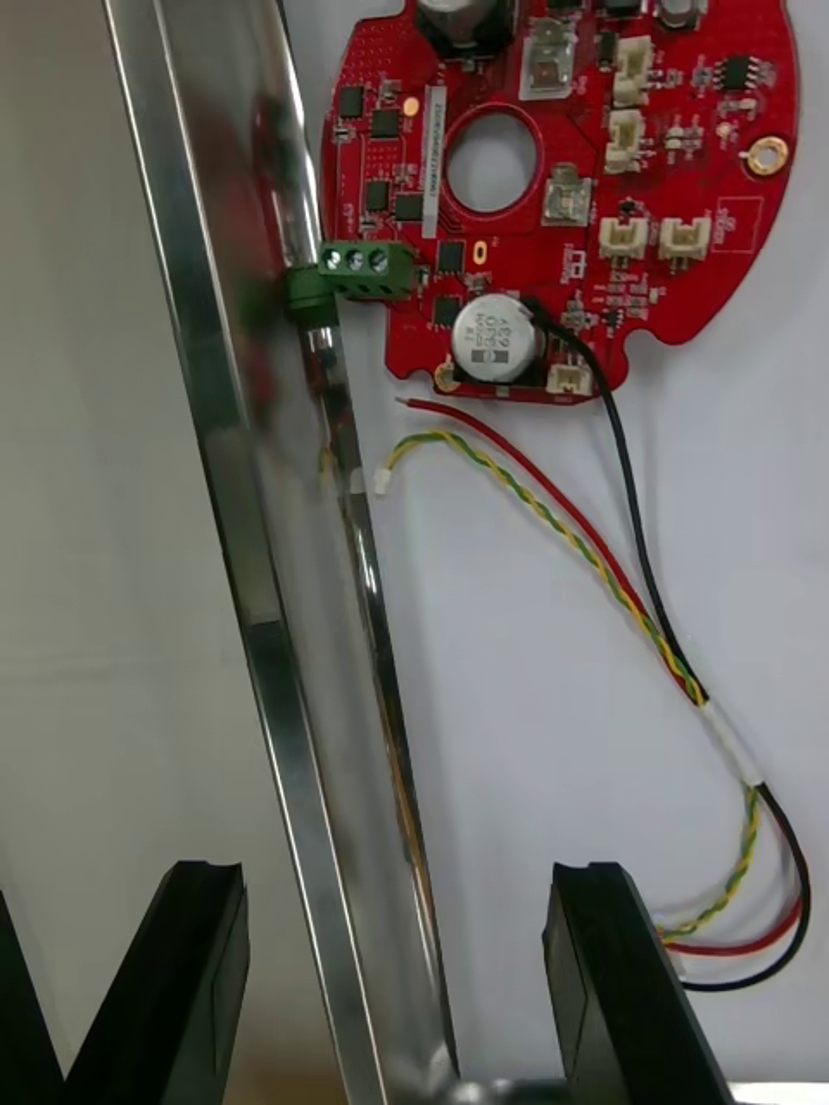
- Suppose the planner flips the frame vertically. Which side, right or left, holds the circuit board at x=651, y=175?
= right
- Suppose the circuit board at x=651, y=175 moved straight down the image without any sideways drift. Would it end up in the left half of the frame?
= no
